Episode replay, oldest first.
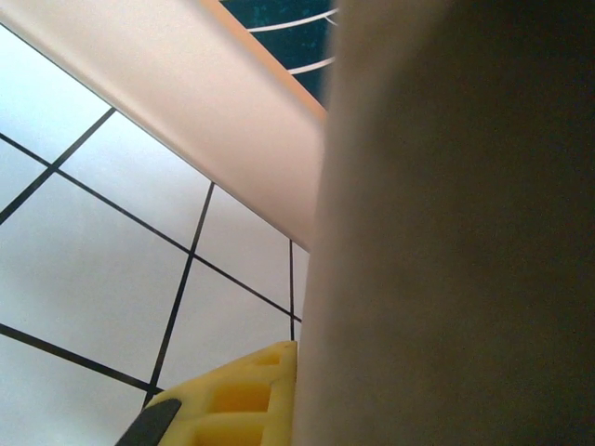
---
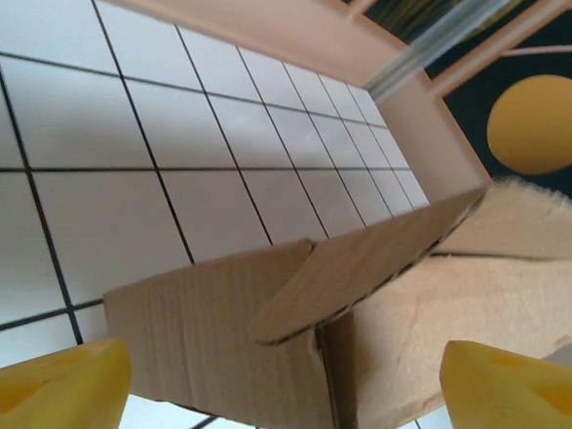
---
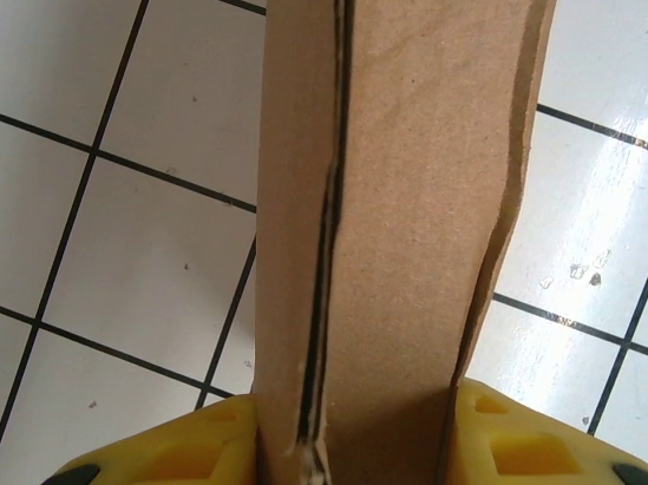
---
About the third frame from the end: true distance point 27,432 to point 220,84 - 277 millimeters.
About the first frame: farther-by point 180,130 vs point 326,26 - 46 millimeters.
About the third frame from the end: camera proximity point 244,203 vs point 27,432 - Point 27,432.
